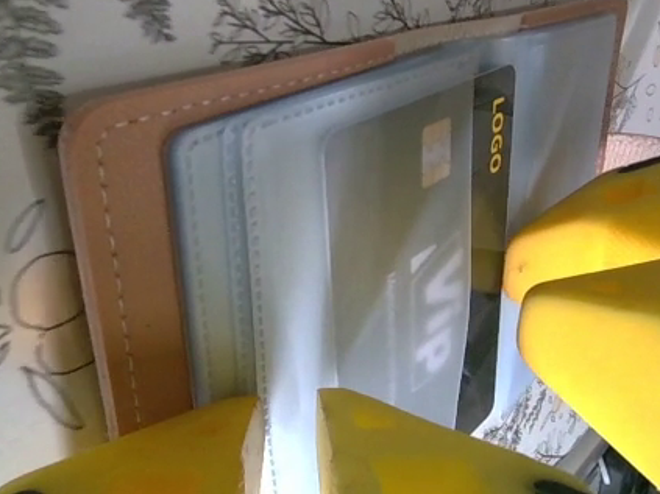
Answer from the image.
Question: Tell which is farther away: the surface at (172,457) or the surface at (634,462).
Options: the surface at (634,462) | the surface at (172,457)
Answer: the surface at (634,462)

Question: What's the distance to the surface at (83,165) from the camera position?
Options: 14.0 cm | 30.0 cm | 6.6 cm
Answer: 6.6 cm

Question: Is the surface at (95,438) nearer to the camera than the translucent pocket near (398,261), or the other way round?
Options: the surface at (95,438) | the translucent pocket near (398,261)
Answer: the surface at (95,438)

Question: Which one is farther, camera-wise: the surface at (437,203) or the surface at (169,346)?
Options: the surface at (437,203) | the surface at (169,346)
Answer: the surface at (437,203)

